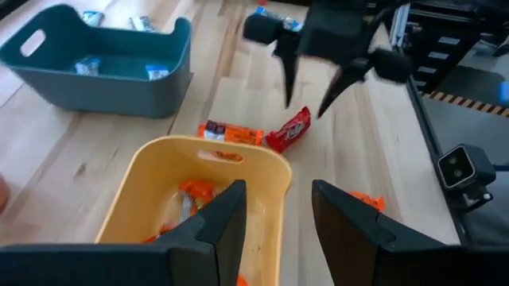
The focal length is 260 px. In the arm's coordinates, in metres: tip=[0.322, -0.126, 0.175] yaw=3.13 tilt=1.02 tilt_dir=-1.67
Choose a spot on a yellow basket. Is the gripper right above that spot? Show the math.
Yellow basket: at (170, 161)
Going straight down, the gripper lands at: (242, 276)
Gap right in the picture ≈ -0.080 m
Gap up in the picture ≈ 0.093 m
Picture right, in the arm's axes = (cos(yaw), sin(yaw)) = (cos(3.13), sin(3.13)) = (-1.000, 0.012)
Picture up, in the arm's axes = (-sin(yaw), cos(yaw)) = (-0.012, -1.000)
Move = gap right × picture right + gap up × picture up = -0.080 × (-1.000, 0.012) + 0.093 × (-0.012, -1.000) = (0.079, -0.094) m
Goal = tip + move = (0.322, -0.126) + (0.079, -0.094) = (0.401, -0.220) m
Length of the move = √(0.079² + (-0.094)²) = 0.123 m
Lined up (within 0.02 m)? 0.123 ≥ 0.02, so no
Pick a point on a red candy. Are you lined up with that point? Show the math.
Red candy: at (281, 138)
Going straight down, the gripper lands at: (242, 276)
Gap right in the picture ≈ 0.042 m
Gap up in the picture ≈ 0.156 m
Picture right, in the arm's axes = (cos(yaw), sin(yaw)) = (cos(3.13), sin(3.13)) = (-1.000, 0.012)
Picture up, in the arm's axes = (-sin(yaw), cos(yaw)) = (-0.012, -1.000)
Move = gap right × picture right + gap up × picture up = 0.042 × (-1.000, 0.012) + 0.156 × (-0.012, -1.000) = (-0.044, -0.155) m
Goal = tip + move = (0.322, -0.126) + (-0.044, -0.155) = (0.278, -0.281) m
Length of the move = √((-0.044)² + (-0.155)²) = 0.161 m
Lined up (within 0.02 m)? 0.161 ≥ 0.02, so no
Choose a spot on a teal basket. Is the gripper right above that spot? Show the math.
Teal basket: at (119, 91)
Going straight down, the gripper lands at: (242, 276)
Gap right in the picture ≈ -0.156 m
Gap up in the picture ≈ 0.180 m
Picture right, in the arm's axes = (cos(yaw), sin(yaw)) = (cos(3.13), sin(3.13)) = (-1.000, 0.012)
Picture up, in the arm's axes = (-sin(yaw), cos(yaw)) = (-0.012, -1.000)
Move = gap right × picture right + gap up × picture up = -0.156 × (-1.000, 0.012) + 0.180 × (-0.012, -1.000) = (0.154, -0.182) m
Goal = tip + move = (0.322, -0.126) + (0.154, -0.182) = (0.476, -0.308) m
Length of the move = √(0.154² + (-0.182)²) = 0.238 m
Lined up (within 0.02 m)? 0.238 ≥ 0.02, so no
